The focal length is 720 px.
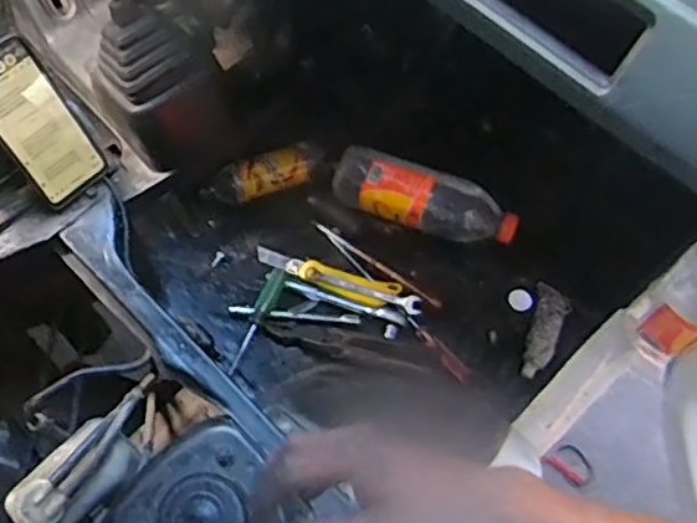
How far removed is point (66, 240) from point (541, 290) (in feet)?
1.983

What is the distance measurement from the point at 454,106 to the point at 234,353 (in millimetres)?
410

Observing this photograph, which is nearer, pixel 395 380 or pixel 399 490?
pixel 399 490

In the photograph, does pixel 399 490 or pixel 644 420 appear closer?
pixel 399 490

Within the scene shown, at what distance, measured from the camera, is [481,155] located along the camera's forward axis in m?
0.947

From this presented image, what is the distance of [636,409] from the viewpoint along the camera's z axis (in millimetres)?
1494

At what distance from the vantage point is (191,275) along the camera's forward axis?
0.929m

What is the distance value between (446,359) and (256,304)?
0.245 meters

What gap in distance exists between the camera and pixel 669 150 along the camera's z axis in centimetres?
43.0

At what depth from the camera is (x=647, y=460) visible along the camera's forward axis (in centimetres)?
143.6

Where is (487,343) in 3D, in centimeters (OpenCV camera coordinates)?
(17.4, 10.5, 94.8)

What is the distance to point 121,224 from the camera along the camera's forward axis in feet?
2.428

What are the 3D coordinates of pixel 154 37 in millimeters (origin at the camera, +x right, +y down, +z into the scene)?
(-229, -264, 834)

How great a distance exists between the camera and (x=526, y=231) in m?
0.976

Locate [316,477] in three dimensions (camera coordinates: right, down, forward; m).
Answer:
(-0.020, 0.133, 0.442)

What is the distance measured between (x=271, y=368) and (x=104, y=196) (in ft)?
0.982

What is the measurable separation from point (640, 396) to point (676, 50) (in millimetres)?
1228

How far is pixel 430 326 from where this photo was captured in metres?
0.931

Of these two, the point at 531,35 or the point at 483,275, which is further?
the point at 483,275

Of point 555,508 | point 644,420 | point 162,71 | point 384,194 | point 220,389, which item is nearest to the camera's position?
point 555,508

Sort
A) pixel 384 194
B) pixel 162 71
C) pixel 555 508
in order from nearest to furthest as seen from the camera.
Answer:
pixel 555 508, pixel 162 71, pixel 384 194

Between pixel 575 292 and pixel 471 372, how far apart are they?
0.592 ft

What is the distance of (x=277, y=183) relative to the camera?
981 millimetres
